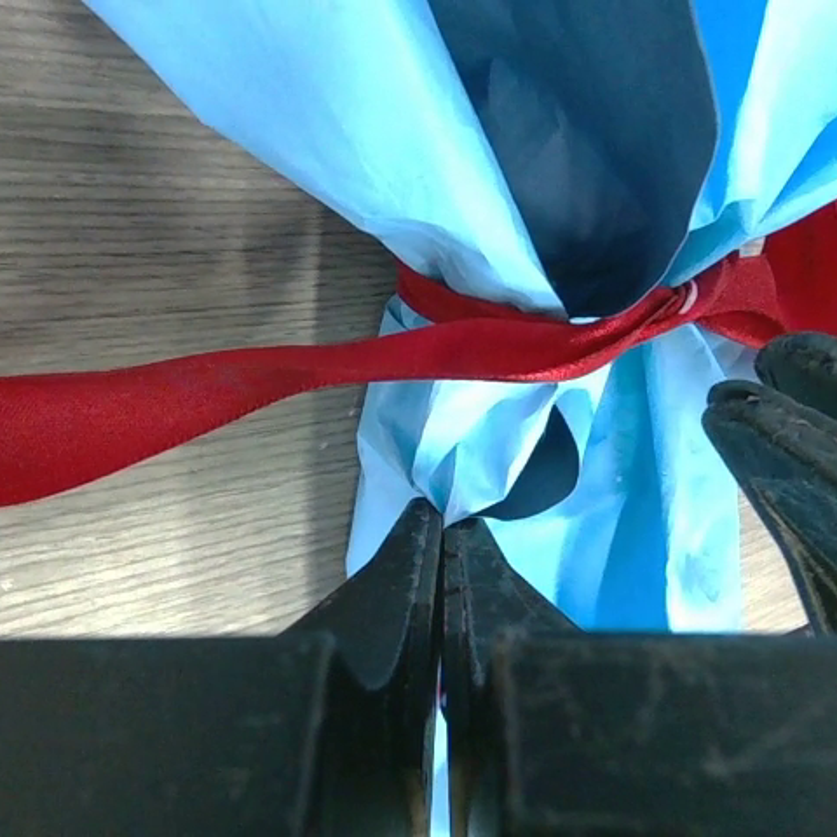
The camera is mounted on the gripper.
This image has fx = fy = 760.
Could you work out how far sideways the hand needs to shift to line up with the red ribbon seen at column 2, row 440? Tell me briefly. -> About 6.4 cm left, I think.
